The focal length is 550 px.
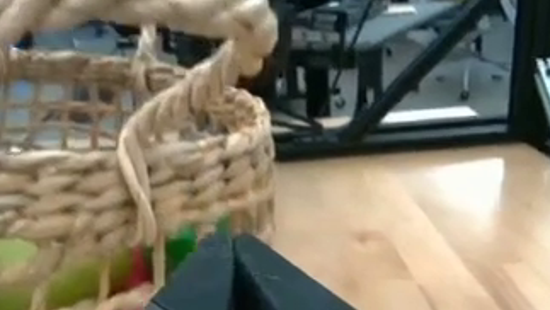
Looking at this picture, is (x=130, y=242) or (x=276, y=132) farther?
(x=276, y=132)

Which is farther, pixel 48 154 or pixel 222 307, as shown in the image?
pixel 48 154

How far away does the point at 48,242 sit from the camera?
0.607 feet

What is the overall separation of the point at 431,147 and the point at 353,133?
9.8 centimetres

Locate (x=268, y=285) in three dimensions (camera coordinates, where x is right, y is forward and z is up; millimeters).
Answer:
(-1, 82, -19)

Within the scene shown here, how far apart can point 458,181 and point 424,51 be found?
19.1 centimetres

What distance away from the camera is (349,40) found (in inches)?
50.38

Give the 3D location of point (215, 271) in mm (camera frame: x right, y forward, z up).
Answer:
(-10, 86, -18)

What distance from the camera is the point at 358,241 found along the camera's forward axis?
521mm

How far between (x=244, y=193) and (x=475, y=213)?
0.388 meters

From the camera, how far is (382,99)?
2.506 feet

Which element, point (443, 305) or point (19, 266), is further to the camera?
point (443, 305)

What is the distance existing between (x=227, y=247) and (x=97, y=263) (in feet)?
0.388

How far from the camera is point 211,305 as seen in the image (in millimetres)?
73

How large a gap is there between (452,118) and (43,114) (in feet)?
1.819

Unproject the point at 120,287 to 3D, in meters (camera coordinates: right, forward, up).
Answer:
(-0.060, 0.207, -0.052)

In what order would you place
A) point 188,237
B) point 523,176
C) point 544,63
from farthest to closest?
point 544,63 → point 523,176 → point 188,237

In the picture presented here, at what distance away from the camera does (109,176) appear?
0.191 m

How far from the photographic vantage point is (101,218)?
0.624 feet

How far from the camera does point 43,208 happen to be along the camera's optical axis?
0.598 feet

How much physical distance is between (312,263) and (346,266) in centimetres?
2.8

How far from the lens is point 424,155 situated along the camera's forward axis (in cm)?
71.6

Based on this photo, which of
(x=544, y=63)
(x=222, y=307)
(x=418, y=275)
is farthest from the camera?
(x=544, y=63)
